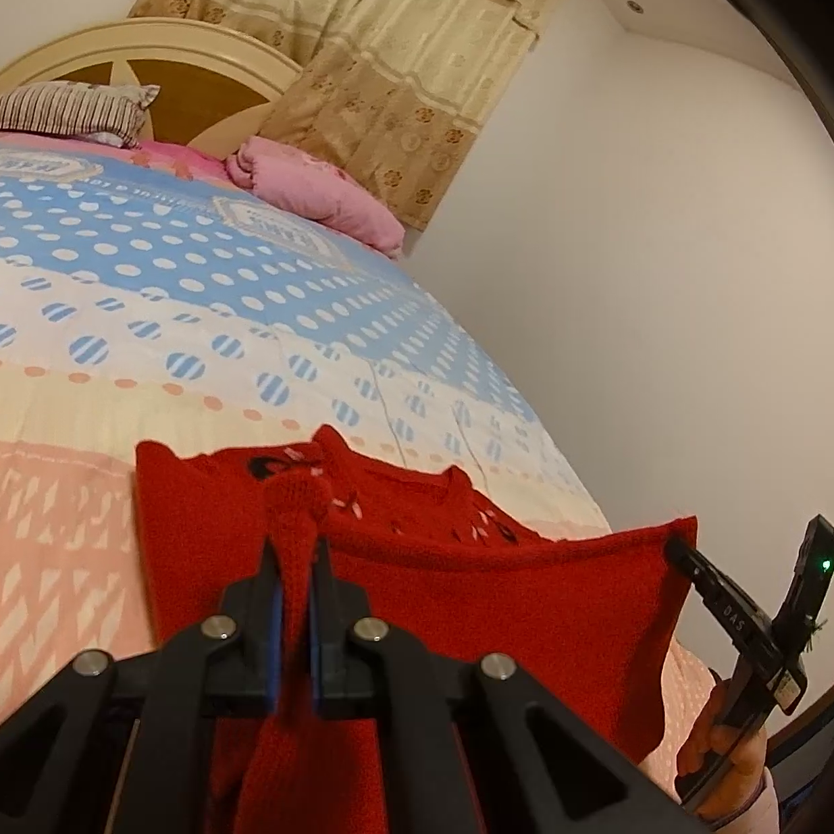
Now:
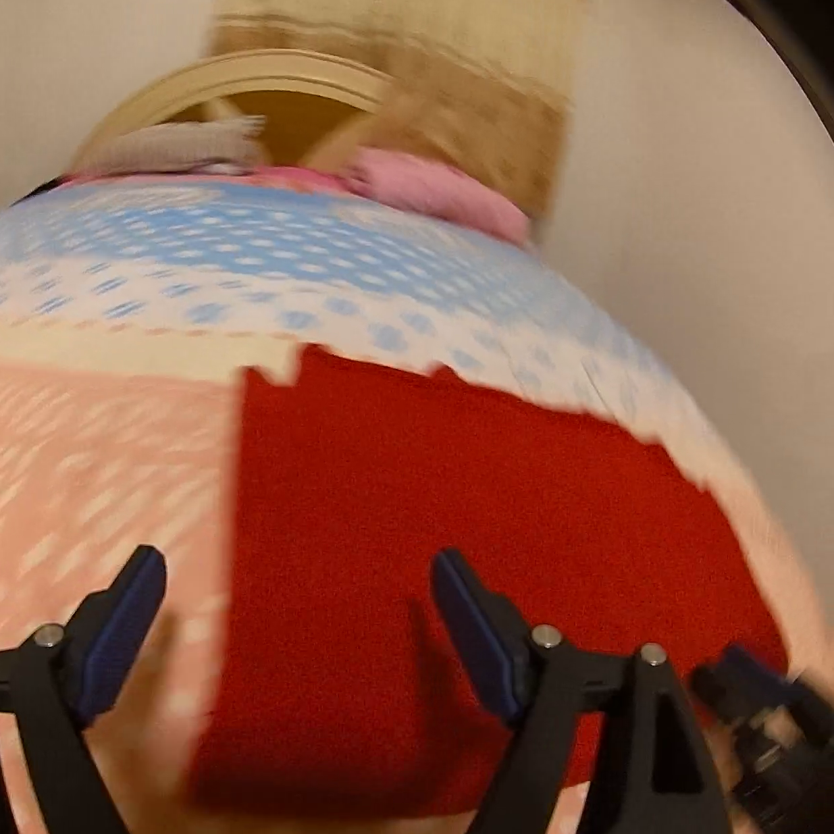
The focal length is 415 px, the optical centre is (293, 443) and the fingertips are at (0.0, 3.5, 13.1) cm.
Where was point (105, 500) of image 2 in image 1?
[18, 619]
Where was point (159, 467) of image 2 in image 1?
[64, 572]
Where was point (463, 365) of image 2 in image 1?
[345, 421]
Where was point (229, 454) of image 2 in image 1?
[129, 553]
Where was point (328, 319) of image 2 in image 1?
[213, 364]
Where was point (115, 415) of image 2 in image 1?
[5, 498]
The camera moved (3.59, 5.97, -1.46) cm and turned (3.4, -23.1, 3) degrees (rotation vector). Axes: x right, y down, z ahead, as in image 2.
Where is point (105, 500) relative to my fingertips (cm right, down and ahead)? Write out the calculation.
Same point in image 1: (18, 619)
Lens distortion: too large to triangulate
Depth: about 17.5 cm
Right of the camera: about -8.6 cm
Down from the camera: about 2.6 cm
Offset = (right, down, depth) - fingertips = (-8.6, 2.6, 17.5) - (0.0, 3.5, 13.1) = (-8.6, -0.9, 4.4) cm
If I closed now, would that point be between the fingertips? no
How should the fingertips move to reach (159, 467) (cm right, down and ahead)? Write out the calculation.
Same point in image 1: (64, 572)
Lens distortion: too large to triangulate
Depth: about 19.6 cm
Right of the camera: about -6.5 cm
Down from the camera: about 1.2 cm
Offset = (right, down, depth) - fingertips = (-6.5, 1.2, 19.6) - (0.0, 3.5, 13.1) = (-6.5, -2.3, 6.5) cm
If I closed now, would that point be between the fingertips? no
